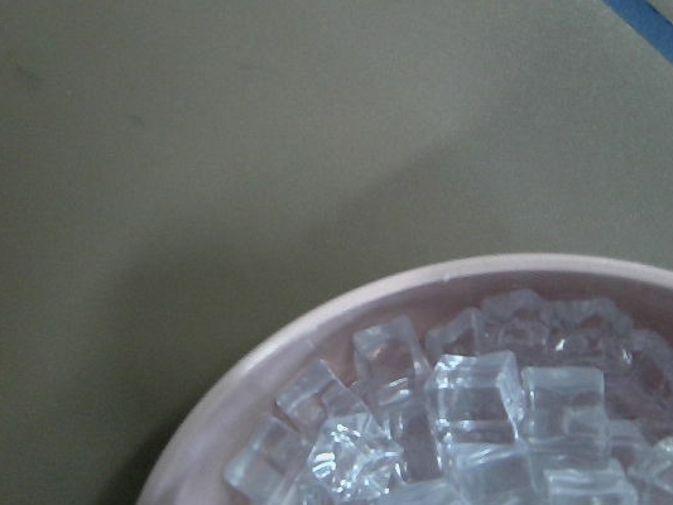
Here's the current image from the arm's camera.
<question>Say the depth of the point at (114, 163).
A. 23.2 cm
B. 10.2 cm
C. 15.4 cm</question>
<answer>A.</answer>
<question>Tell me how far into the scene the point at (70, 134) sits, measured from the camera.
A. 42.1 cm
B. 137.6 cm
C. 23.3 cm
D. 76.1 cm</question>
<answer>C.</answer>
<question>What distance separates the point at (34, 200) from the camera?
A. 23.7 cm
B. 44.5 cm
C. 12.6 cm
D. 6.7 cm</question>
<answer>A.</answer>
<question>Taking 10 cm as the threshold, is the point at (203, 58) beyond it from the camera?
A. Yes
B. No</question>
<answer>A.</answer>
<question>How much is the distance from the point at (34, 200) to the point at (114, 163)?
A. 16.6 cm
B. 7.8 cm
C. 3.7 cm
D. 35.2 cm</question>
<answer>C.</answer>
<question>What's the range from the camera to the point at (380, 168)?
A. 22.3 cm
B. 42.0 cm</question>
<answer>A.</answer>
<question>what depth is the point at (405, 147) at
A. 22.1 cm
B. 47.8 cm</question>
<answer>A.</answer>
<question>In this picture, how far from the camera is the point at (408, 100)?
A. 35.5 cm
B. 22.0 cm</question>
<answer>B.</answer>
